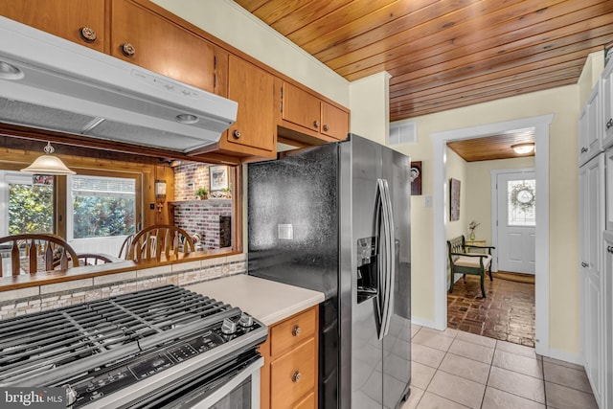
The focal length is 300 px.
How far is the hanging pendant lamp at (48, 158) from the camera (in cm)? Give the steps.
Edge pixels: (20, 171), (74, 171)
True span ≈ 39.5 cm
Span in the image = 74 − 20 = 54 px
Depth = focal length × true span / span in the image = 300 × 39.5 / 54 = 219.4 cm
